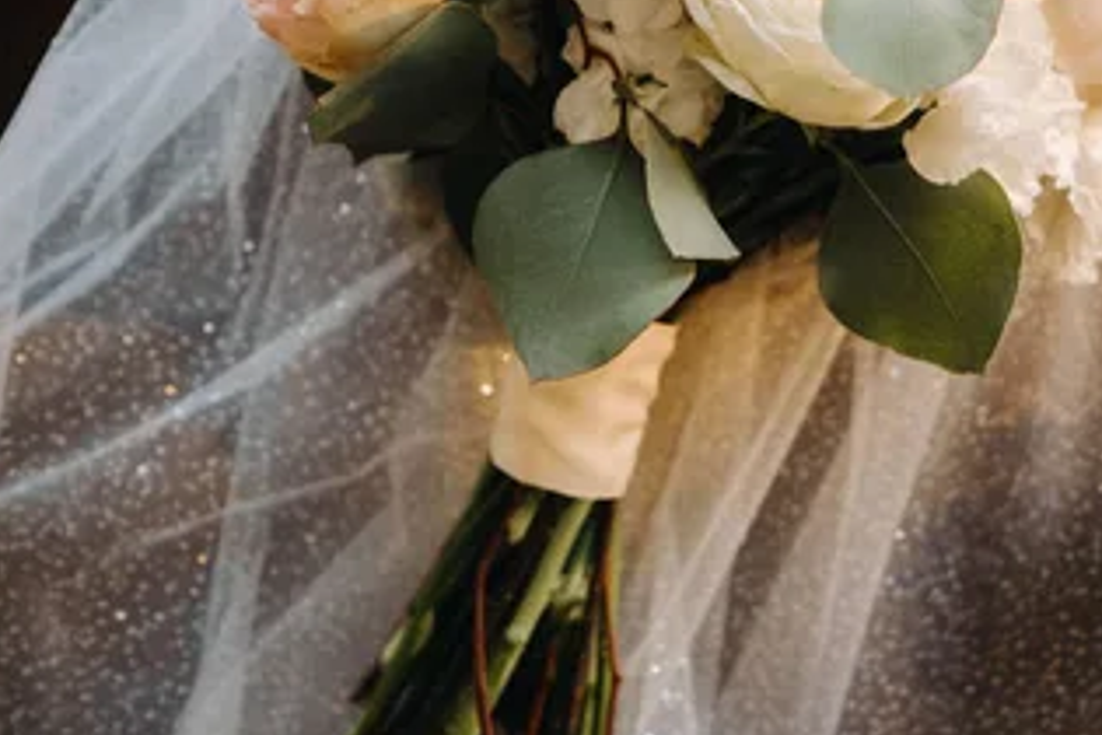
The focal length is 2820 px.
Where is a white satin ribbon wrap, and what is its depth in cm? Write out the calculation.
Position in the image: (578, 421)
Edges: (498, 467), (676, 337)
Apparent span = √((676 - 498)² + (467 - 337)²) = 220 px
True span ≈ 5.0 cm
Depth = focal length × true span / apparent span = 2820 × 5.0 / 220 = 64.1 cm
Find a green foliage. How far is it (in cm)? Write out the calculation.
Position in the image: (575, 257)
Edges: (564, 148), (585, 369)
Apparent span = √((585 - 564)² + (369 - 148)²) = 222 px
True span ≈ 4.5 cm
Depth = focal length × true span / apparent span = 2820 × 4.5 / 222 = 57.2 cm
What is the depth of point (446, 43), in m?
0.566
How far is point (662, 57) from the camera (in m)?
0.568
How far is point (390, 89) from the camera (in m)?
0.564
